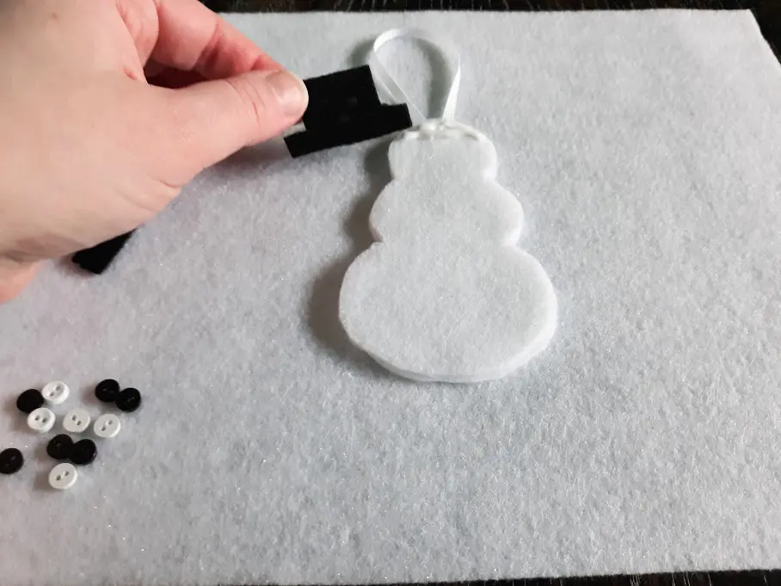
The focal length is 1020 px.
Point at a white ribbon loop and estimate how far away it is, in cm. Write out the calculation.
Pixel: (396, 87)
Edge pixels: (380, 34), (455, 105)
Size in pixels = √((455 - 380)² + (105 - 34)²) = 103 px
True size ≈ 4.3 cm
Depth = focal length · true size / size in pixels = 1020 · 4.3 / 103 = 42.6 cm
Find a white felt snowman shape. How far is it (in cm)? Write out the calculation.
Pixel: (447, 268)
Edge pixels: (434, 123), (458, 381)
Size in pixels = √((458 - 434)² + (381 - 123)²) = 259 px
True size ≈ 9.3 cm
Depth = focal length · true size / size in pixels = 1020 · 9.3 / 259 = 36.6 cm
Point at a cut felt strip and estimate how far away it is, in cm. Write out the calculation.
Pixel: (351, 131)
Edge pixels: (287, 148), (408, 114)
Size in pixels = √((408 - 287)² + (148 - 114)²) = 126 px
True size ≈ 4.9 cm
Depth = focal length · true size / size in pixels = 1020 · 4.9 / 126 = 39.7 cm
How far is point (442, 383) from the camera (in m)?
0.354
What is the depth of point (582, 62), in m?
0.426
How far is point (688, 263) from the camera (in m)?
0.376
